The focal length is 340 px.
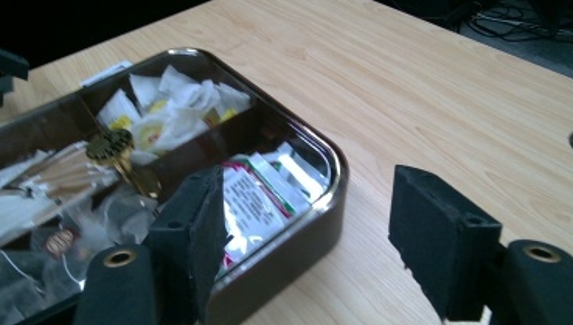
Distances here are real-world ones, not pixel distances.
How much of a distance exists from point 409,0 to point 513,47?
524mm

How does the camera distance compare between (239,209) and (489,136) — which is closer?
(239,209)

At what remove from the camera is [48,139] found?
0.316 metres

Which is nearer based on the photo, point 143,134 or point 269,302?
point 269,302

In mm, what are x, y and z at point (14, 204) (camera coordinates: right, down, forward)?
(-196, 30, 238)

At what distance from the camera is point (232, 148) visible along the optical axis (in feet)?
1.012

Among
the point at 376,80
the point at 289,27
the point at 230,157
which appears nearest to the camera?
the point at 230,157

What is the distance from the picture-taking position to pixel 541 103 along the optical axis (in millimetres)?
349

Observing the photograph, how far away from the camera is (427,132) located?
0.332 m

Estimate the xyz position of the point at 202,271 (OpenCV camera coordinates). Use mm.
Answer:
(-19, 25, 76)

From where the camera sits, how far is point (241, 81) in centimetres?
31.0

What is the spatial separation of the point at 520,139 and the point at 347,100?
16.9 cm

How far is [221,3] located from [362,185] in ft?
1.404

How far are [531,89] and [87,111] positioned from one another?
1.508ft

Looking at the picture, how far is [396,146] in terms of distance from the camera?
323mm

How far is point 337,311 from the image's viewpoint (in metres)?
0.227

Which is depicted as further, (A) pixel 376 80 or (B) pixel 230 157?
(A) pixel 376 80

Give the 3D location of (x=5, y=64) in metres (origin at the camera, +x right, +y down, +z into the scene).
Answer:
(-0.306, -0.107, 0.360)

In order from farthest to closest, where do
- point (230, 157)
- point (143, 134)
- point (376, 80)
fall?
point (376, 80), point (230, 157), point (143, 134)

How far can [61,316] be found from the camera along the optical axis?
0.061 metres

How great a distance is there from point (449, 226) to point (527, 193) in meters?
0.262

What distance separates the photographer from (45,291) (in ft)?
0.662

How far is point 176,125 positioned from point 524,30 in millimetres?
1922
